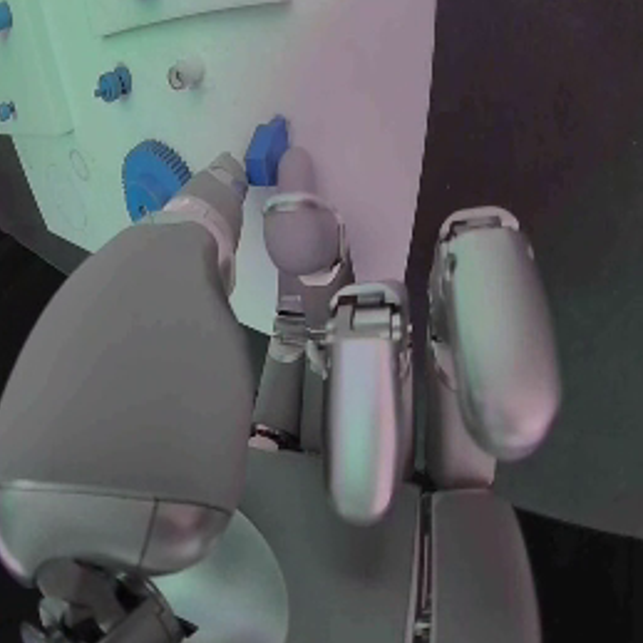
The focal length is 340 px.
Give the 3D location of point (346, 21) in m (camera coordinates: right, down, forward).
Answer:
(0.013, -0.081, 0.099)

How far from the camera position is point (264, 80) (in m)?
0.123

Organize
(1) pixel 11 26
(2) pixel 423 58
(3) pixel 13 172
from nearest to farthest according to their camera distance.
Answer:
1. (2) pixel 423 58
2. (1) pixel 11 26
3. (3) pixel 13 172

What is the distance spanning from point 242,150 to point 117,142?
10.0cm

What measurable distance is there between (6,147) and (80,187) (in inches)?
6.64

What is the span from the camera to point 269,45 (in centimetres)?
11.3

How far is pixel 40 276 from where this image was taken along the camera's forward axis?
31.28 inches

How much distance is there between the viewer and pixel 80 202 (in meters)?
0.242

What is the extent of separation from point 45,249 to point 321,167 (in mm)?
439

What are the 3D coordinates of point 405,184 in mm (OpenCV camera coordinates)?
(35, -42, 130)

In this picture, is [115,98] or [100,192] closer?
[115,98]

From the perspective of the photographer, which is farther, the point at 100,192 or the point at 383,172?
the point at 100,192

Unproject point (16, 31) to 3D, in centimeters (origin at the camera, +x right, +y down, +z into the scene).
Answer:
(-19.8, -15.3, 12.6)

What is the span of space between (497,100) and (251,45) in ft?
0.311

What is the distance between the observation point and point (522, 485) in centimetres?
22.6

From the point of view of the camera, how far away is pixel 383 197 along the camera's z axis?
13.7cm

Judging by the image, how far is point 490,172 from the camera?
0.387 feet

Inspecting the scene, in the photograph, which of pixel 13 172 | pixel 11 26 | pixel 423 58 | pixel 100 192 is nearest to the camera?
pixel 423 58

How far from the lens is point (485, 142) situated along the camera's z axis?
0.366 ft

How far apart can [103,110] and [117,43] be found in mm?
47

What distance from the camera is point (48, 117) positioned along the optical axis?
16.8 cm

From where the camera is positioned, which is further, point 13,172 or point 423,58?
point 13,172

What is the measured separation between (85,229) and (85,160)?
89mm
